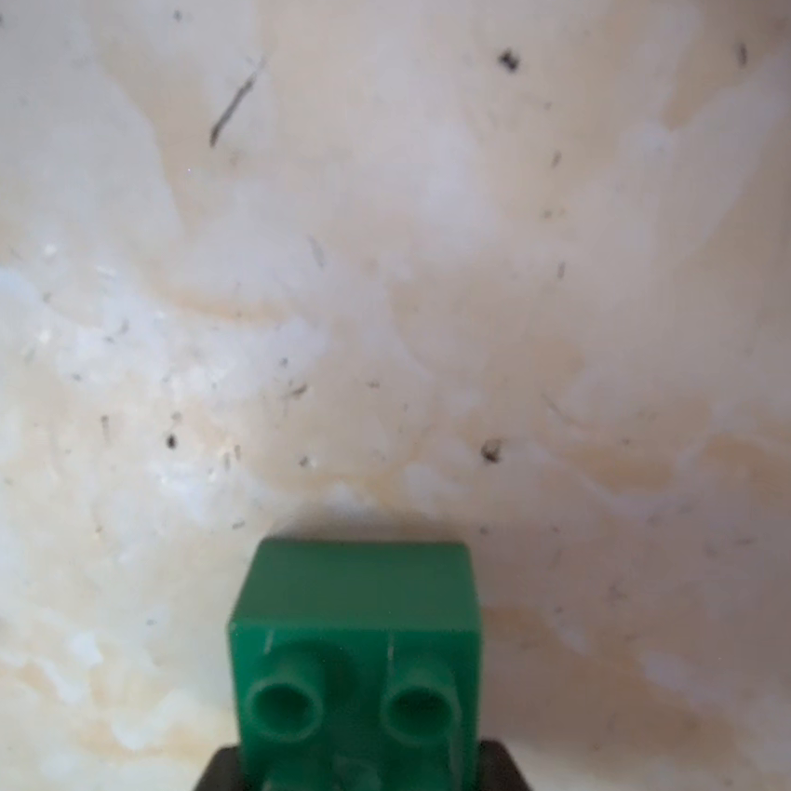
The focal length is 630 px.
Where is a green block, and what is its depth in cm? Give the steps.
Location: (356, 641)
Edges: (245, 772), (475, 775)
Size in pixels = sqrt((475 - 245)**2 + (775 - 772)**2) = 230 px
Actual size ~ 3.0 cm
Depth = focal length * actual size / size in pixels = 630 * 3.0 / 230 = 8.2 cm
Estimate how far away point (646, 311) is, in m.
0.081
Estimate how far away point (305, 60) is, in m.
0.074
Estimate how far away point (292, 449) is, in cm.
9.1
